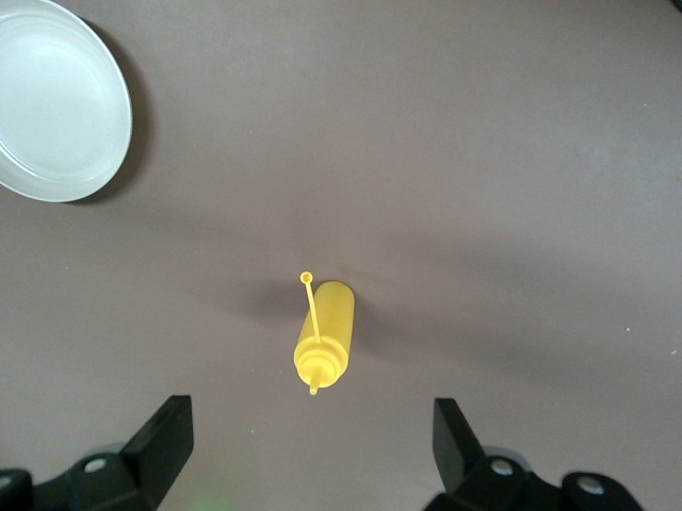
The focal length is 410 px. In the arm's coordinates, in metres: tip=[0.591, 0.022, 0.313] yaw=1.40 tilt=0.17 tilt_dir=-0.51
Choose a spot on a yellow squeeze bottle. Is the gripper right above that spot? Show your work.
Yellow squeeze bottle: pixel (323, 348)
Going straight down, the gripper lands at: (347, 234)
Offset right in the image ~ -0.015 m
Offset up in the image ~ -0.067 m
Image right, in the arm's axes = (cos(yaw), sin(yaw)) = (cos(1.40), sin(1.40)) = (0.170, 0.985)
Image up, in the arm's axes = (-sin(yaw), cos(yaw)) = (-0.985, 0.170)
Move = offset right * image right + offset up * image up = -0.015 * (0.170, 0.985) + (-0.067) * (-0.985, 0.170) = (0.063, -0.026) m
New position = tip + move = (0.591, 0.022) + (0.063, -0.026) = (0.654, -0.004) m
Length of the move = sqrt(0.063**2 + (-0.026)**2) = 0.068 m
Lined up (within 0.02 m)? 0.068 >= 0.02, so no
